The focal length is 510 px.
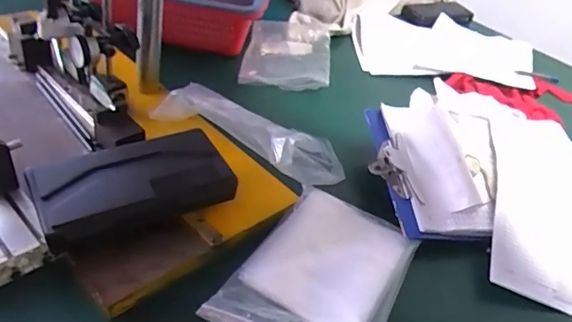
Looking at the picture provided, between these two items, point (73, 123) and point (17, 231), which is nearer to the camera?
point (17, 231)

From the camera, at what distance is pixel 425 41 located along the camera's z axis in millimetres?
963

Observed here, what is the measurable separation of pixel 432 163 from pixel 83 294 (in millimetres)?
424

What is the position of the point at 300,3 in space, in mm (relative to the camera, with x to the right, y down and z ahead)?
(28, -301, 975)

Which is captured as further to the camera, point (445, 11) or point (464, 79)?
point (445, 11)

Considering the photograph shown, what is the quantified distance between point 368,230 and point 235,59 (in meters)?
0.377

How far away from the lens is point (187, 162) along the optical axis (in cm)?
54.6

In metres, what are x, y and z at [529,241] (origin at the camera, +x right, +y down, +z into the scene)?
(0.286, 0.094, 0.599)

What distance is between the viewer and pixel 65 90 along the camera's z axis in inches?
25.43

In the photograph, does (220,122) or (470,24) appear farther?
(470,24)

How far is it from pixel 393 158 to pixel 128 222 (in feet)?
1.047

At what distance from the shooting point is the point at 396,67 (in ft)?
2.944

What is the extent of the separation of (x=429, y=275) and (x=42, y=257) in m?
0.417

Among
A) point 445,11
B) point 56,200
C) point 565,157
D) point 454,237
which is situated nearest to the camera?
point 56,200

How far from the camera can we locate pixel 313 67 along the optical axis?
81.4 cm

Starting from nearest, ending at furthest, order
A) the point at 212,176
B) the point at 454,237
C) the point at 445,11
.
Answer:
the point at 212,176
the point at 454,237
the point at 445,11

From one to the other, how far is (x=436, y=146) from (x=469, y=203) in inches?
3.37

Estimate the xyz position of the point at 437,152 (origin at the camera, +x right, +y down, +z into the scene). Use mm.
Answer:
(191, -11, 640)

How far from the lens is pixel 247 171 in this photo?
637mm

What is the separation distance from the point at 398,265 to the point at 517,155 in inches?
10.10

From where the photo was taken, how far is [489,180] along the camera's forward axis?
648 millimetres

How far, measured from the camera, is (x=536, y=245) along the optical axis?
597mm
